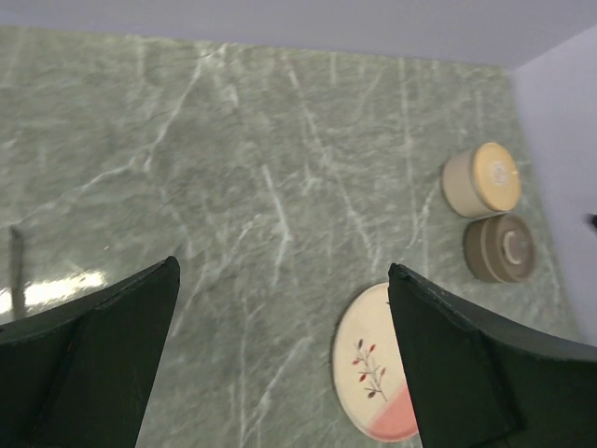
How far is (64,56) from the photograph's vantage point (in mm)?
375

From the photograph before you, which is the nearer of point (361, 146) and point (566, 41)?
point (361, 146)

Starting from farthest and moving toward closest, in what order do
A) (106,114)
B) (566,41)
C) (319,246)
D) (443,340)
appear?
(566,41) > (319,246) > (106,114) > (443,340)

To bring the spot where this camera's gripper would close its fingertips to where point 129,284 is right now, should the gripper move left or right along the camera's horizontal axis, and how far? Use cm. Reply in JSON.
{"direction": "left", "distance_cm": 4.7}

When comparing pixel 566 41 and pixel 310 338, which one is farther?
pixel 566 41

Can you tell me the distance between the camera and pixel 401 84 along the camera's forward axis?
2.047ft

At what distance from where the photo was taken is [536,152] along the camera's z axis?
0.808 meters

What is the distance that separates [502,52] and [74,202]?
0.802m

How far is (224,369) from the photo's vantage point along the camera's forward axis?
0.400m

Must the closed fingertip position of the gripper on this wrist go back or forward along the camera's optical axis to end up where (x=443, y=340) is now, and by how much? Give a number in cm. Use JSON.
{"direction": "back", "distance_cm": 5.6}

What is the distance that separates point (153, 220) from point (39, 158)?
0.392ft

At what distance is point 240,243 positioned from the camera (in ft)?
1.424

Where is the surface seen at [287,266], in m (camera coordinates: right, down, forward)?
(-0.012, 0.050, 0.460)

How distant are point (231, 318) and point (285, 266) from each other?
92 millimetres

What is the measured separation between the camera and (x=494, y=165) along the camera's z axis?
0.595 m

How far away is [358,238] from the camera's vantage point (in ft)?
1.711

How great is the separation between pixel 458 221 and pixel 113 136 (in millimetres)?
547

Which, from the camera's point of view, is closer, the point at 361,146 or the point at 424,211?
the point at 361,146

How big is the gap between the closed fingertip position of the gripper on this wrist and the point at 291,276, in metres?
0.313

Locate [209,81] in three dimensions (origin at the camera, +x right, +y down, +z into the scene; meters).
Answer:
(-0.109, -0.179, 0.450)

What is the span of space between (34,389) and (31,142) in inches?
14.35

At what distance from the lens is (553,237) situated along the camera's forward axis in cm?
80.7

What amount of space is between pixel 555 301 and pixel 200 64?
31.58 inches

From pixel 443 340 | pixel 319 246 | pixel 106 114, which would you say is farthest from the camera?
pixel 319 246

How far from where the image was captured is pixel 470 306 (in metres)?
0.099

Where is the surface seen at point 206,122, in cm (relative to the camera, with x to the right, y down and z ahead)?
(-10.9, -12.5, 43.9)

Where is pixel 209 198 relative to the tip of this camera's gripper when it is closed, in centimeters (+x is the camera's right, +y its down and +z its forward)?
(-9.6, -5.0, 27.5)
